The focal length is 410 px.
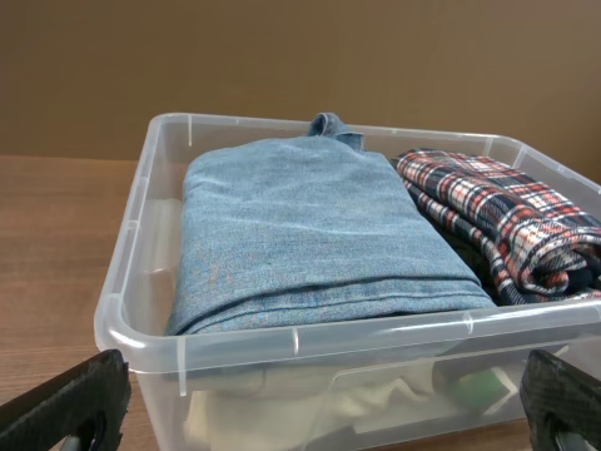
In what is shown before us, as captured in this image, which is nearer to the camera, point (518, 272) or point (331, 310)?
point (331, 310)

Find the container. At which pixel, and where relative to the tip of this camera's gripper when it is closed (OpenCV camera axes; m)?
[129,315], offset (-0.073, 0.002, 0.071)

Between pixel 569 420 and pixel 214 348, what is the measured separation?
0.376 feet

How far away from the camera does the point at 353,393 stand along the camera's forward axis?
8.49 inches

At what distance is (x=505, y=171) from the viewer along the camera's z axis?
38.9 centimetres

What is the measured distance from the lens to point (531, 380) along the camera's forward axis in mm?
88

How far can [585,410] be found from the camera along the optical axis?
69 millimetres

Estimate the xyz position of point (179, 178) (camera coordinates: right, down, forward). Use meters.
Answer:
(-0.109, -0.043, 0.378)

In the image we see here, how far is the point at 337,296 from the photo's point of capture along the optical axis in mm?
206

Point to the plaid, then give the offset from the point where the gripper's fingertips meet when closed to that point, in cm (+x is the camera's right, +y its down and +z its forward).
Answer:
(529,226), offset (13.8, -3.4, 15.0)

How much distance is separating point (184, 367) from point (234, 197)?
155 millimetres

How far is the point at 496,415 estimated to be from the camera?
0.28 meters

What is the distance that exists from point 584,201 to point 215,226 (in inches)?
13.02

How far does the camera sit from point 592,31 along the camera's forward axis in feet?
1.95

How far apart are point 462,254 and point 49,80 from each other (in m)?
0.54

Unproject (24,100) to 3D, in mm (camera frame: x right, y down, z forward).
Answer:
(-352, -160, 542)

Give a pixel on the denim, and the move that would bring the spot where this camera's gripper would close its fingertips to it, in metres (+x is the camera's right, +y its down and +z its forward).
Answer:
(304, 238), offset (-0.003, -0.026, 0.147)

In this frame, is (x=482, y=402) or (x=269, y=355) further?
(x=482, y=402)

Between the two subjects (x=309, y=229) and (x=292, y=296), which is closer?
(x=292, y=296)

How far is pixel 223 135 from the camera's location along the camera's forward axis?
15.11 inches
